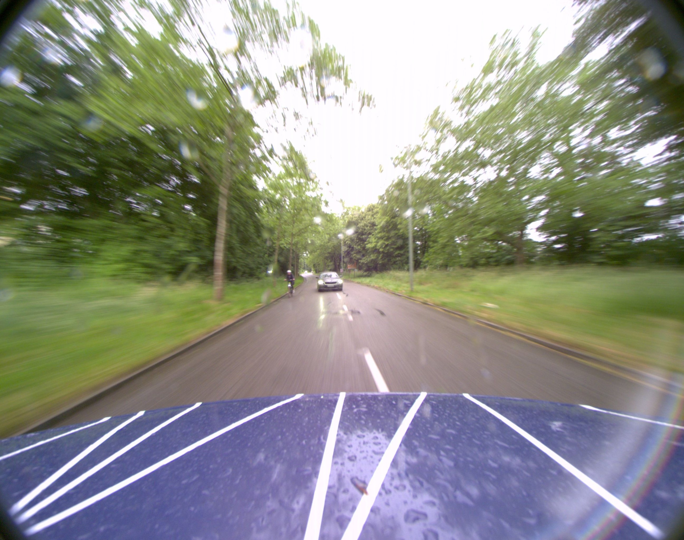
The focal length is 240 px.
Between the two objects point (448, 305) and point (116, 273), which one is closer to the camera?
point (448, 305)

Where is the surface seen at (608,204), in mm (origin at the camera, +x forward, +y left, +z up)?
(12842, -14187, 3631)

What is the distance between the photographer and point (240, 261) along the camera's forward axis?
65.0 ft

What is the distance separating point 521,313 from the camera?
23.0 feet

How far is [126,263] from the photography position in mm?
11348

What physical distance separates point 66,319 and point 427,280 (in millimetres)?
18219

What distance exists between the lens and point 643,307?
5.72 m

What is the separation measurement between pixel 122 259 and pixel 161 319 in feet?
19.8

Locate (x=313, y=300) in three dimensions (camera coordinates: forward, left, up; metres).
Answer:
(13.62, 1.66, -1.58)

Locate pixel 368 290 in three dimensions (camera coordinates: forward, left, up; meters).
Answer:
(19.07, -2.00, -1.42)

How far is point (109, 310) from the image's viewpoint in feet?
23.3

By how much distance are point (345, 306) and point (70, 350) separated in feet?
27.5

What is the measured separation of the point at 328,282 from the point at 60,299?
12903 millimetres

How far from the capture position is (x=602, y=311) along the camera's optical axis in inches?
255

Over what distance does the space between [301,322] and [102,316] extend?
565 cm

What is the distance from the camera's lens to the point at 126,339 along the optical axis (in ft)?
17.2

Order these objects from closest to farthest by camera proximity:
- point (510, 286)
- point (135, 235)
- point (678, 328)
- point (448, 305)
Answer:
point (678, 328), point (448, 305), point (510, 286), point (135, 235)

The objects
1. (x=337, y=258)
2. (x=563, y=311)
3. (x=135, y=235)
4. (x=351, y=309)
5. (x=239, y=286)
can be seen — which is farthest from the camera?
(x=337, y=258)

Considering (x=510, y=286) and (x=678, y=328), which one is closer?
(x=678, y=328)

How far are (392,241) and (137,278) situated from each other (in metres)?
25.7

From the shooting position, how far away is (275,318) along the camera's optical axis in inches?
351

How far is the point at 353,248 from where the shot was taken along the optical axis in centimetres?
4015

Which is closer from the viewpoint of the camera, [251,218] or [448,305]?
[448,305]
